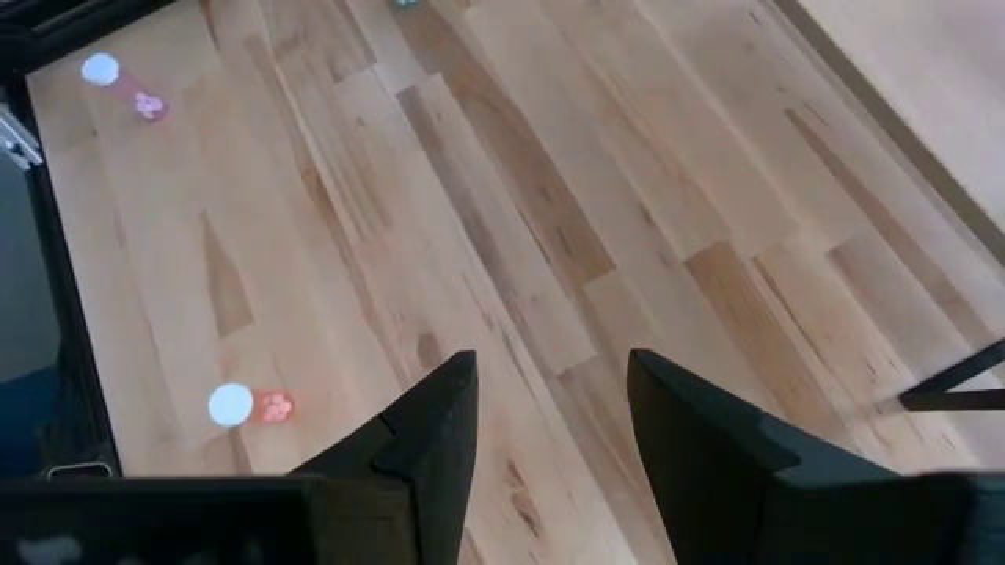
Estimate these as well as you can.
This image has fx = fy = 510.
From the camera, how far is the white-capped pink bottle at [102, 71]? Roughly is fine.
40 cm
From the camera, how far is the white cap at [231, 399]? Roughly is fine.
32 cm
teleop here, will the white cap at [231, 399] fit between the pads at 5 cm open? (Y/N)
Y
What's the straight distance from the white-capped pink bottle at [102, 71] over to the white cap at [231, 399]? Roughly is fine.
29 cm
